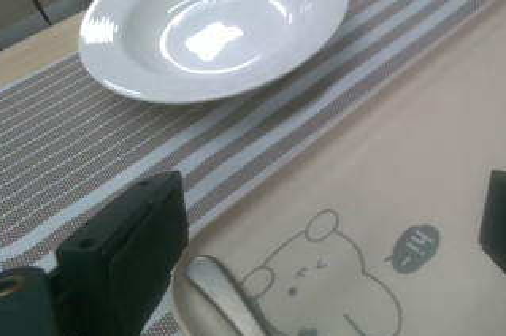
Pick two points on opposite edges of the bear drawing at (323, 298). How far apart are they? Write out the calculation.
Physical size ≈ 5.7 cm
Edges: (272, 334), (366, 269)
Size in pixels = √((366 − 272)² + (334 − 269)²) = 114 px
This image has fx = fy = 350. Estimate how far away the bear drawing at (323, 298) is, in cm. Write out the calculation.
Distance = focal length × physical size ÷ size in pixels = 350 × 5.7 ÷ 114 = 17.5 cm
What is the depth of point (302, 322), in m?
0.169
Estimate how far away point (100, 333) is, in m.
0.061
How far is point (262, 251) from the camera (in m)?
0.189
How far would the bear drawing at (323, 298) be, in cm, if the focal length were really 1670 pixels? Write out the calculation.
Distance = focal length × physical size ÷ size in pixels = 1670 × 5.7 ÷ 114 = 83.5 cm
